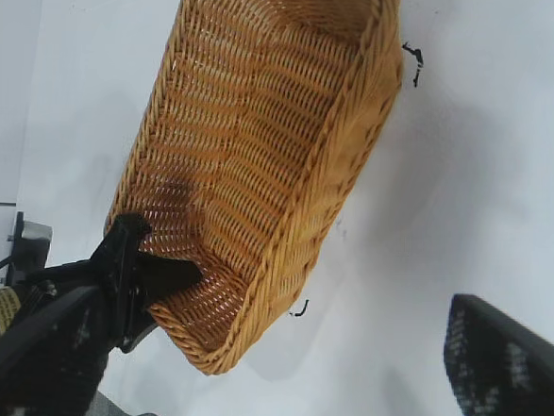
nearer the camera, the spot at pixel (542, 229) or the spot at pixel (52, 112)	The spot at pixel (542, 229)
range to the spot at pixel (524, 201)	29.0 cm
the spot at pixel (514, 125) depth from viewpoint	29.5 cm
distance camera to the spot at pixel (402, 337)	32.9 cm
